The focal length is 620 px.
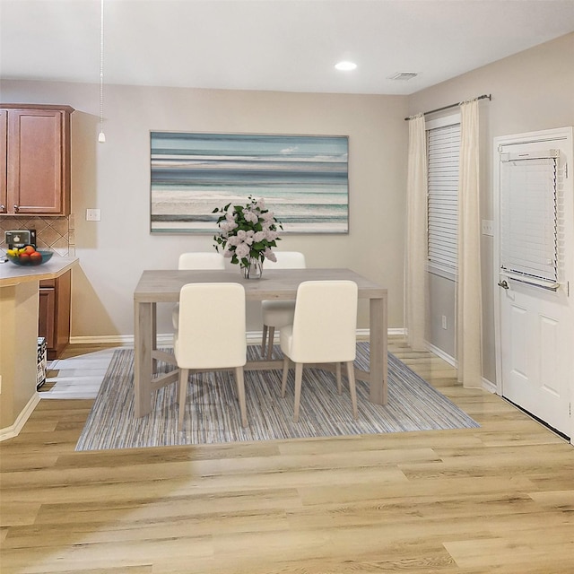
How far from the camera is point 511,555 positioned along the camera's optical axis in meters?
2.48

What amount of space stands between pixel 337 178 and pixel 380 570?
14.7 ft

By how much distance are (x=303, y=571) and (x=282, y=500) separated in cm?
58

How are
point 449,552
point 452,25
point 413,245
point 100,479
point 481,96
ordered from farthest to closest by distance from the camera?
point 413,245
point 481,96
point 452,25
point 100,479
point 449,552

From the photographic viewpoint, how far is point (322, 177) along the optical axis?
6266 millimetres

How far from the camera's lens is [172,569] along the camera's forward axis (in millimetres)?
2377

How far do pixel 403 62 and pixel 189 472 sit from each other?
11.0ft

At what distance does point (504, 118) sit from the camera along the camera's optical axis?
4.42 meters

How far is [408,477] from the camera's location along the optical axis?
10.5 ft

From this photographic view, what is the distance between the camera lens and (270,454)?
3.48 m

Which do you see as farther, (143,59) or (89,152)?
(89,152)

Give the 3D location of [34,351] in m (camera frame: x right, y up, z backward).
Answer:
(-1.73, -0.44, -4.26)

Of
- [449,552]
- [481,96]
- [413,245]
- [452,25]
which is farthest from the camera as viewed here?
[413,245]

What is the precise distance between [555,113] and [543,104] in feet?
0.47

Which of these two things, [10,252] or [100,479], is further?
[10,252]

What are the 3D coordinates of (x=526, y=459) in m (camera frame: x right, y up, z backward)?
(1.32, -0.95, -3.41)

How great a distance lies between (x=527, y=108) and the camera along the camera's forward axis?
4.13 metres

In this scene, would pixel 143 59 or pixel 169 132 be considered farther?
pixel 169 132

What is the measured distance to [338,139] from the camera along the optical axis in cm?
626

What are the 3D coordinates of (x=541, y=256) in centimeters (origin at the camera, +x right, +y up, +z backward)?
(163, 20, -398)

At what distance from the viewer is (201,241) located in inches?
243

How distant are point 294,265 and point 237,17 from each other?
2.40m

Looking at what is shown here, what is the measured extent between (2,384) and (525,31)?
149 inches
